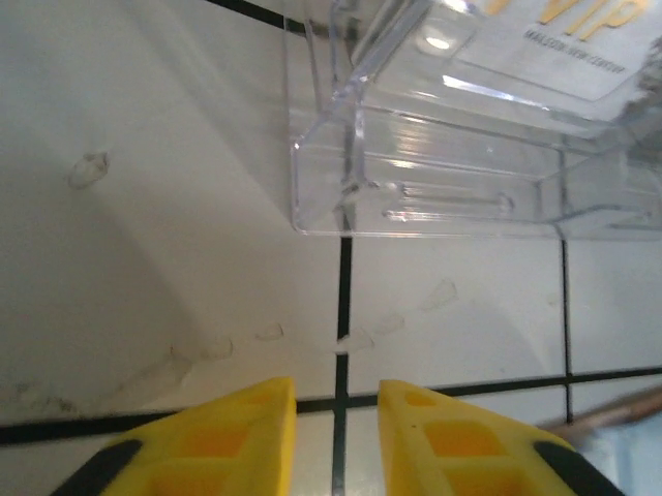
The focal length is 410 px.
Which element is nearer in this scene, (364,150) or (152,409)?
(152,409)

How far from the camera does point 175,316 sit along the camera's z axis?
0.089 metres

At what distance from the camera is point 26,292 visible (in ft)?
0.253

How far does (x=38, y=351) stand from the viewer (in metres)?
0.077

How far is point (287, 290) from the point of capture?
10.3 centimetres

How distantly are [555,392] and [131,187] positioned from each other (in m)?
0.155

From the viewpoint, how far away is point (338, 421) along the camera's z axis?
106mm

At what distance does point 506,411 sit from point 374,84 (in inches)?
4.51

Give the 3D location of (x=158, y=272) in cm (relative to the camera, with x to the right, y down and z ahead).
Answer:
(-3.7, 0.5, 8.9)

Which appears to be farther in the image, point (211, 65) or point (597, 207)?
point (597, 207)

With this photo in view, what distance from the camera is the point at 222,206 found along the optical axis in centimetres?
9.7

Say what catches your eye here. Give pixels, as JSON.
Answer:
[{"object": "whitish credit card", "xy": [559, 41]}]

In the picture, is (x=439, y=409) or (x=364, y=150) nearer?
(x=439, y=409)

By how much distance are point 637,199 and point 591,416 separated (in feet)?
0.342

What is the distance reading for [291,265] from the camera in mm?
104

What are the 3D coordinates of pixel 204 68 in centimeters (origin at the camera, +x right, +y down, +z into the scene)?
(-3.0, -4.4, 9.7)

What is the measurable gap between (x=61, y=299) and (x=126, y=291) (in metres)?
0.012

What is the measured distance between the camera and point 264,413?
0.243ft
